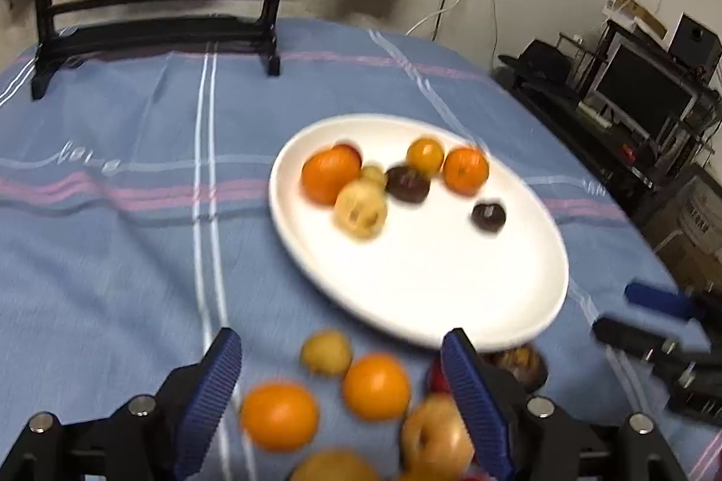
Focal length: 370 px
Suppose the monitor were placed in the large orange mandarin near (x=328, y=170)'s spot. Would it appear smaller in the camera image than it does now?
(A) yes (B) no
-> (B)
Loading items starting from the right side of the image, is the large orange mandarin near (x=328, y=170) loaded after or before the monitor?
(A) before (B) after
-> (B)
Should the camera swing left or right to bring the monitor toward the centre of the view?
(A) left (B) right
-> (B)
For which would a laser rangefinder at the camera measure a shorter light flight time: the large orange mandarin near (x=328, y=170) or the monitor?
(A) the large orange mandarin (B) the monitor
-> (A)
